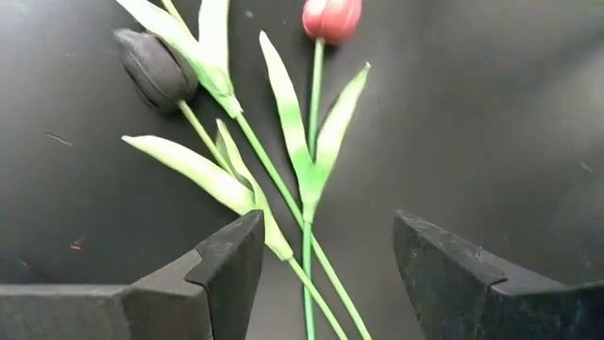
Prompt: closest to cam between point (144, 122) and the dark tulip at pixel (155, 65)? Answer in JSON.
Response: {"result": "dark tulip at pixel (155, 65)"}

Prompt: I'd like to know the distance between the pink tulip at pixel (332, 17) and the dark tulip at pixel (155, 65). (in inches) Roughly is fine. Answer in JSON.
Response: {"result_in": 4}

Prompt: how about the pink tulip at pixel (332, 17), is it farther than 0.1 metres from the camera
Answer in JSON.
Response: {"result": true}

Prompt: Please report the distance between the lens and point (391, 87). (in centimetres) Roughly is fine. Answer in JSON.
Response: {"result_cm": 22}

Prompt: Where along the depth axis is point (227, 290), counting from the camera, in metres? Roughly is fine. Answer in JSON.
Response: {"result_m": 0.07}

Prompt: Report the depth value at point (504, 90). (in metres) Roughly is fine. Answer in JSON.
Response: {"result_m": 0.24}

